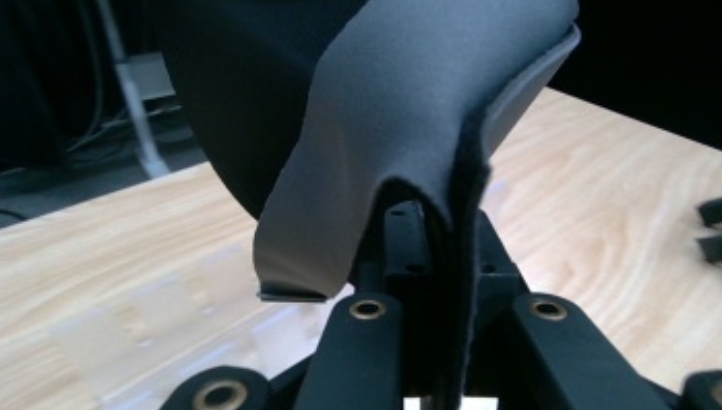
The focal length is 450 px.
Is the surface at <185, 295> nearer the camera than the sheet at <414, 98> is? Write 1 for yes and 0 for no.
0
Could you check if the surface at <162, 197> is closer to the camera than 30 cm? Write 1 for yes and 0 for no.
0
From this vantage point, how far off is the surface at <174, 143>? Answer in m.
Roughly 1.72 m
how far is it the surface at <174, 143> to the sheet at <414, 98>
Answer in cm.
Roughly 180 cm
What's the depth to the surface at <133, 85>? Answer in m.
Roughly 1.45 m
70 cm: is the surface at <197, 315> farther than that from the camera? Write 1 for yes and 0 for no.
0
